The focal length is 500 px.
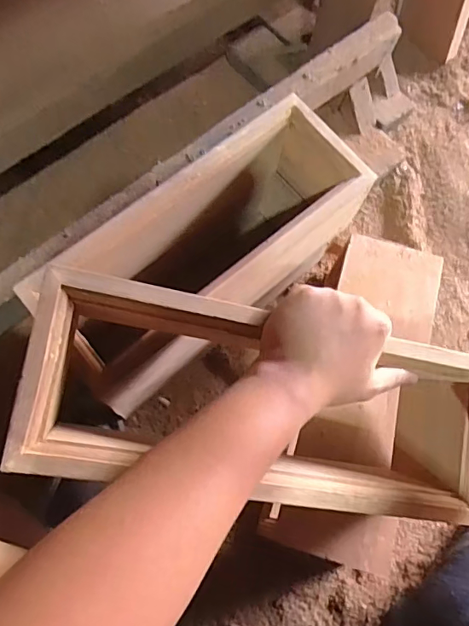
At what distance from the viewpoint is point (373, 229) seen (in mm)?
813

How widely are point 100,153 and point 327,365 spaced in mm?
607

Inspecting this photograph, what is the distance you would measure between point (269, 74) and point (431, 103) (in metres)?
0.29

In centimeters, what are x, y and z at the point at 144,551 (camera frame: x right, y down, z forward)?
(-5.1, 13.4, 28.0)

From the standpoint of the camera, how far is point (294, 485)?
15.45 inches

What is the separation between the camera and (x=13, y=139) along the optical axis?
59.3 cm

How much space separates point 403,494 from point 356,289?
0.906 feet

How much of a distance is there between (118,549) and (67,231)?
0.36 m

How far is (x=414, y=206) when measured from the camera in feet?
2.69

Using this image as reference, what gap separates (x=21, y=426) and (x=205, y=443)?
0.13 metres

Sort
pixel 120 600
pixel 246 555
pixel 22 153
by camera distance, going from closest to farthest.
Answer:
pixel 120 600 < pixel 22 153 < pixel 246 555

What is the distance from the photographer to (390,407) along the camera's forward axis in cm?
57.3

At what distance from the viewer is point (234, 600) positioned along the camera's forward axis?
0.74 meters

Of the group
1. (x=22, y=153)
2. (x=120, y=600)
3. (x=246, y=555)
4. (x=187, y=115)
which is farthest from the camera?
(x=187, y=115)

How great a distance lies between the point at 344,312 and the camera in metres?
0.38

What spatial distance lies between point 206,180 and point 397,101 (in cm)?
47.3

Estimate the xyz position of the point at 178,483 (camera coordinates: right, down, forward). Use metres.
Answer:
(-0.034, 0.105, 0.305)

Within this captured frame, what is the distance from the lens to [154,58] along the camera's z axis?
0.67 m

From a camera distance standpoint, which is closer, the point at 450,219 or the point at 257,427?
the point at 257,427

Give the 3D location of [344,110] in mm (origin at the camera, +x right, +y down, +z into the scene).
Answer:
(180, -330, 808)

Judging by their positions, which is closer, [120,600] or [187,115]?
[120,600]

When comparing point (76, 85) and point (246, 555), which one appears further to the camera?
point (246, 555)

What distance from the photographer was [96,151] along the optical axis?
812mm
